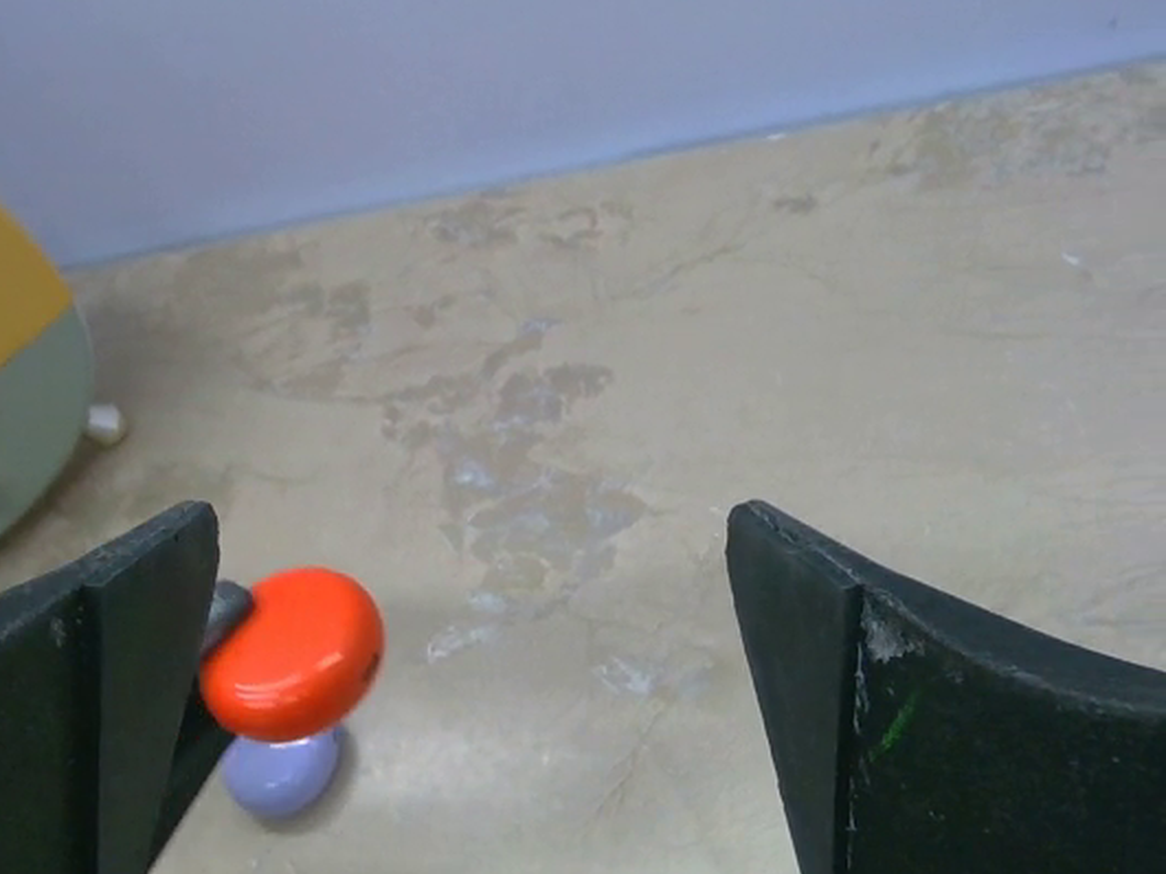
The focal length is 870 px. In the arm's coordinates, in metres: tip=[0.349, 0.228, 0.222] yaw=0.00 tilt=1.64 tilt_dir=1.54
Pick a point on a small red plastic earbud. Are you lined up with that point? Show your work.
Small red plastic earbud: pixel (284, 677)
Where the gripper would land if lowered straight down: (678, 868)
Gap right in the image: about -0.069 m
Gap up in the image: about 0.010 m
Image right, in the arm's axes = (cos(yaw), sin(yaw)) = (cos(0.00), sin(0.00)) = (1.000, 0.000)
Image up, in the arm's axes = (-sin(yaw), cos(yaw)) = (0.000, 1.000)
Move = gap right * image right + gap up * image up = -0.069 * (1.000, 0.000) + 0.010 * (0.000, 1.000) = (-0.069, 0.010) m
New position = tip + move = (0.349, 0.228) + (-0.069, 0.010) = (0.280, 0.238) m
Distance to move = sqrt((-0.069)^2 + 0.010^2) = 0.070 m
Lined up (within 0.02 m)? 0.070 >= 0.02, so no
